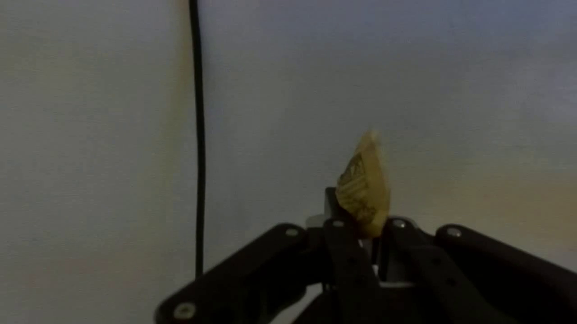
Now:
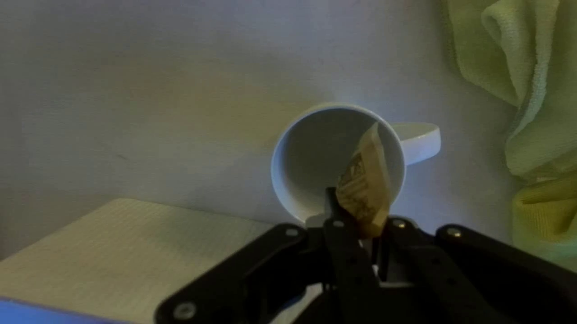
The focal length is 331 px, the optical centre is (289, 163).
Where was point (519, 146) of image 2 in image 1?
out of view
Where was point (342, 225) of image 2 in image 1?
on the gripper
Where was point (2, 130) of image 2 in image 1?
[223, 252]
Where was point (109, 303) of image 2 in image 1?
out of view
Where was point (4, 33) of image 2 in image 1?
[239, 144]
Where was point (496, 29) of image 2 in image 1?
out of view
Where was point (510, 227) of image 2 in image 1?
out of view
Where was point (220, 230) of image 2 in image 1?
out of view
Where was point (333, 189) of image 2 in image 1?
on the gripper
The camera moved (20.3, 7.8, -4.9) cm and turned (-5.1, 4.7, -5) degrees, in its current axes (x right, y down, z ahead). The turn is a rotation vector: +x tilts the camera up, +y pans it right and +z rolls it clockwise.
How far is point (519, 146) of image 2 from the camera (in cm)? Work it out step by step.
Same point in image 1: out of view, so can't triangulate
Depth ≈ 27.1 cm
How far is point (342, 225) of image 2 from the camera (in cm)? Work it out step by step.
Same point in image 1: it moves with the camera, so can't triangulate
Depth ≈ 12.6 cm
